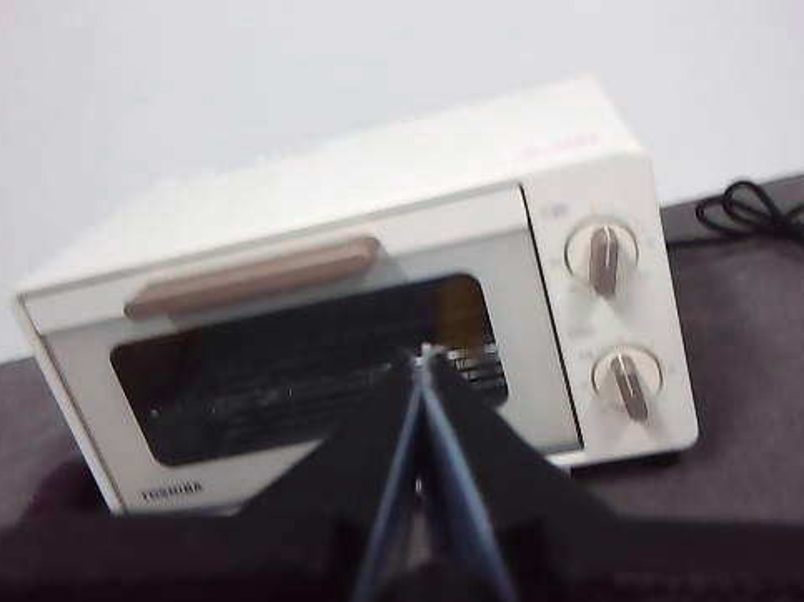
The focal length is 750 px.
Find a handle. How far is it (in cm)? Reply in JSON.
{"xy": [302, 268], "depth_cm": 37.8}
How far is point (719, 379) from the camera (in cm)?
52.1
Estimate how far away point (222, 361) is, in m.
0.441
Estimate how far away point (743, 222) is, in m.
0.693
